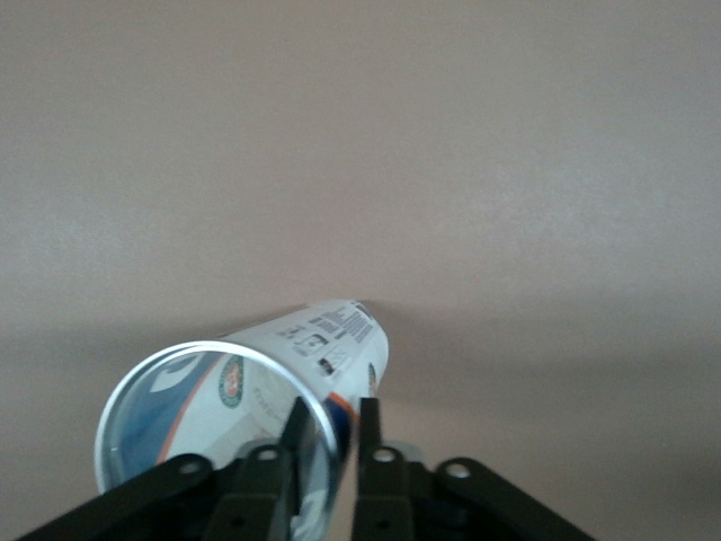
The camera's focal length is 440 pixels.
camera-to-surface at (402, 236) distance: 0.34 m
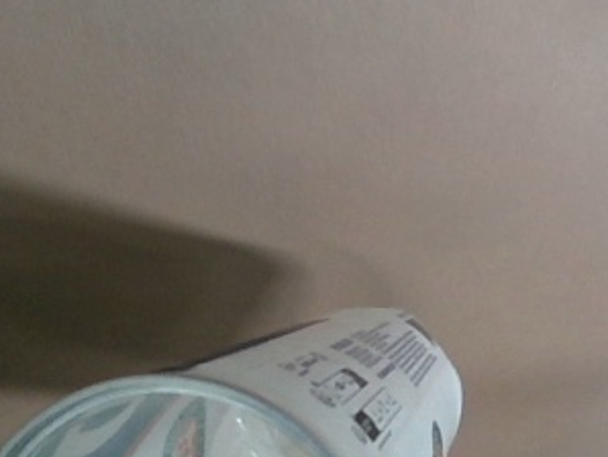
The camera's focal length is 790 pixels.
camera-to-surface at (415, 45) distance: 0.33 m
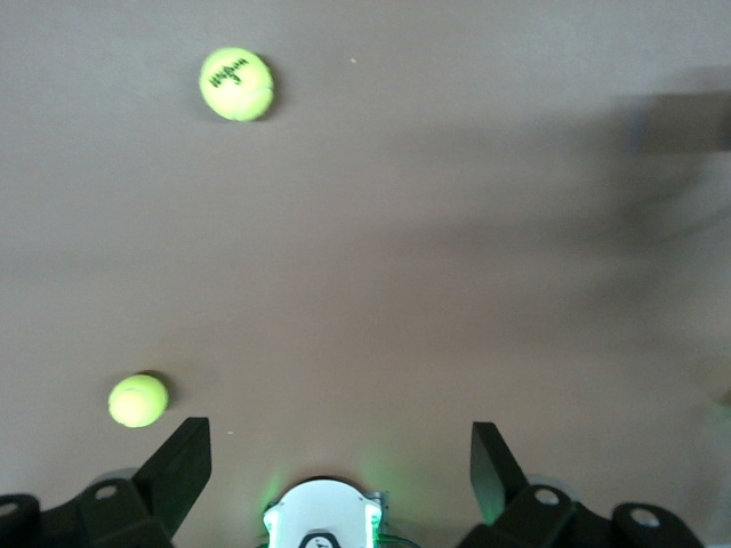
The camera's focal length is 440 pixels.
camera-to-surface at (122, 220) distance: 0.52 m
